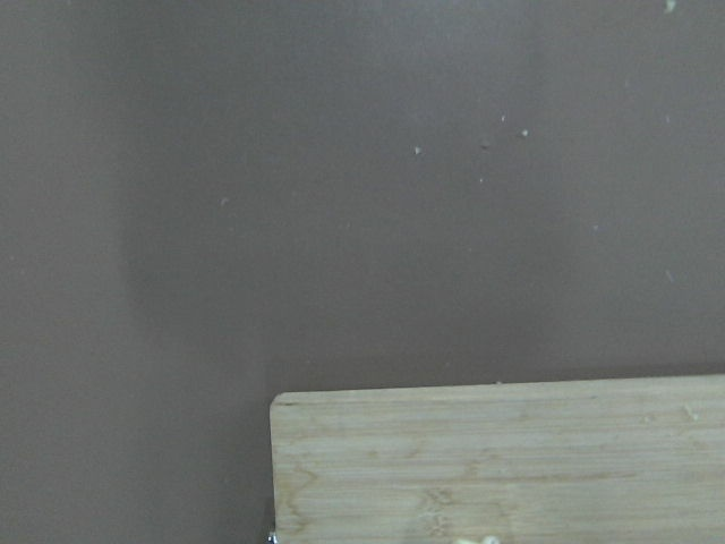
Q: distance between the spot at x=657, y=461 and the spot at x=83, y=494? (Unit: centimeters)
around 27.0 centimeters
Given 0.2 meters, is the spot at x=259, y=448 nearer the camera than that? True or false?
false
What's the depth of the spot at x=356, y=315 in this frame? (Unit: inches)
around 9.9 inches
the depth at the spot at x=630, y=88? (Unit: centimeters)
around 24.5 centimeters
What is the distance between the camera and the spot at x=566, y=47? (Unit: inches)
around 9.7 inches
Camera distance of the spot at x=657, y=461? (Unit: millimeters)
around 229 millimeters
